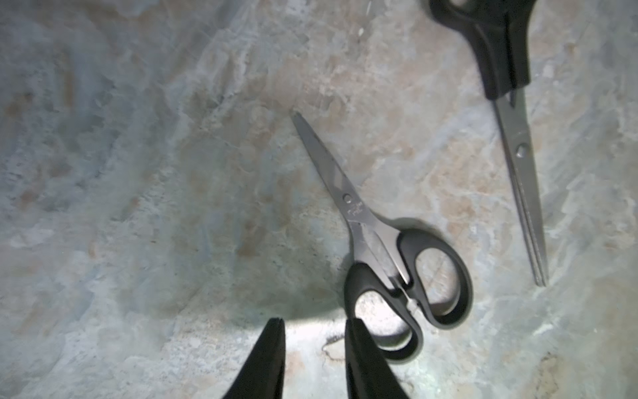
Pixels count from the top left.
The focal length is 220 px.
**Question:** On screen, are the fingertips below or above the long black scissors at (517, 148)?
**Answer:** below

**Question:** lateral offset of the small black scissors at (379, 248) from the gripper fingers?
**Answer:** right: 3.1 centimetres

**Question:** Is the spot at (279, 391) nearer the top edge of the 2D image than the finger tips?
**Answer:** no

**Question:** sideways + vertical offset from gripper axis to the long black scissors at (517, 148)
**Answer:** right: 9.3 centimetres and up: 6.3 centimetres

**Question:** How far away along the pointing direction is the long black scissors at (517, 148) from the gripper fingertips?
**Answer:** 4.0 centimetres

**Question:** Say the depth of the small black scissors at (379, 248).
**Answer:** 10.7 centimetres

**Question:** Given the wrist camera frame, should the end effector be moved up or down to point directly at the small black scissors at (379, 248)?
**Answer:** up

